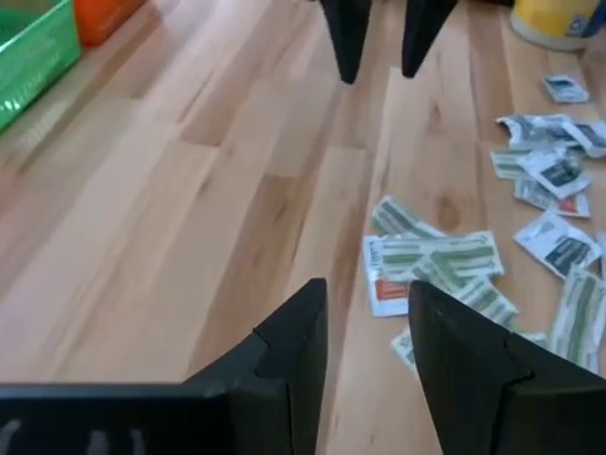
distance camera to point (443, 152)	35.7 cm.
point (539, 336) camera depth	25.1 cm.
point (205, 344) camera depth	24.9 cm.
point (438, 258) depth from viewpoint	28.5 cm.
depth to point (471, 47)	47.0 cm.
point (251, 96) z distance from camera	39.9 cm.
lens-to-point (192, 104) distance	38.9 cm.
